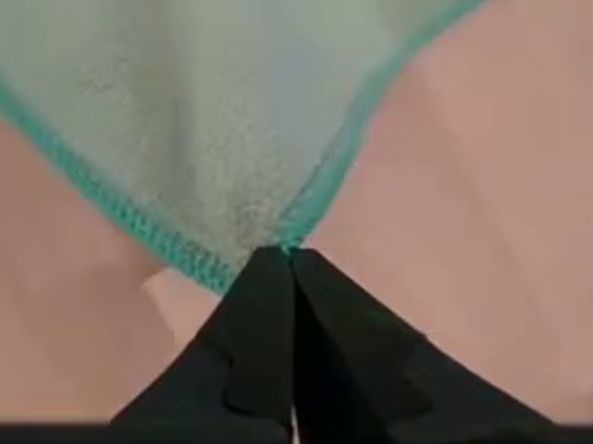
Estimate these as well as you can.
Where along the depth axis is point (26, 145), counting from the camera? 0.266 meters
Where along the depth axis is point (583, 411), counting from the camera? 0.313 meters
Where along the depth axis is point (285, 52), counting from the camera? 0.255 meters
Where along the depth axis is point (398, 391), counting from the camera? 0.067 meters
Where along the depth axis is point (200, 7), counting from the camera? 0.246 meters
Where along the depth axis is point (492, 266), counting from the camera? 0.292 meters
